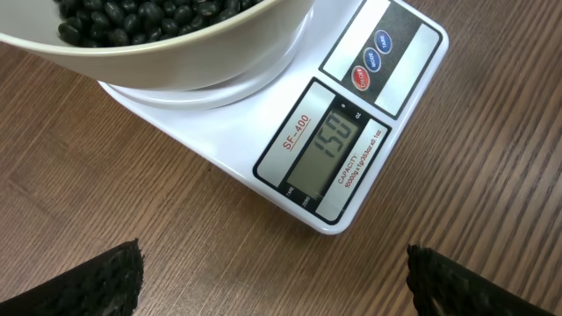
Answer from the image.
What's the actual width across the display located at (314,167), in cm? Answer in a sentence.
To grasp the display located at (314,167), the gripper must open about 1.9 cm.
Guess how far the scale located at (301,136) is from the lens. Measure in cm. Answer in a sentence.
The scale located at (301,136) has a depth from the camera of 16.2 cm.
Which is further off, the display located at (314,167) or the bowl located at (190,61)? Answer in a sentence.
Comparing the display located at (314,167) with the bowl located at (190,61), the object at greater depth is the display.
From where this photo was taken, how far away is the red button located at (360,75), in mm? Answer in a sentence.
Looking through the camera, the red button located at (360,75) is about 171 mm away.
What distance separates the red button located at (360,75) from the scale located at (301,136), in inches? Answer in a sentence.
The vector from the red button located at (360,75) to the scale located at (301,136) has a length of 2.1 in.
